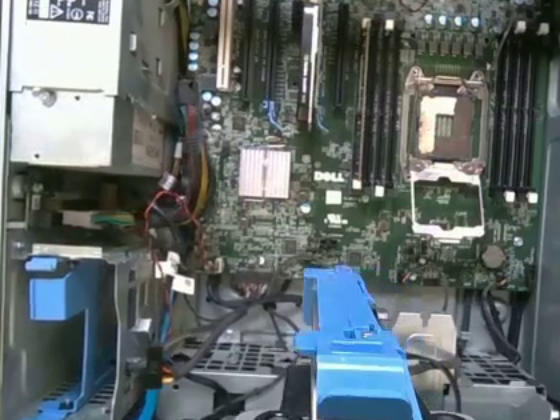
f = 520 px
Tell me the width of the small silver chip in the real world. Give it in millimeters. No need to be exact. 44 mm
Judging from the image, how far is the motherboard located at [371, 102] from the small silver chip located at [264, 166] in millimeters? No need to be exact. 110 mm
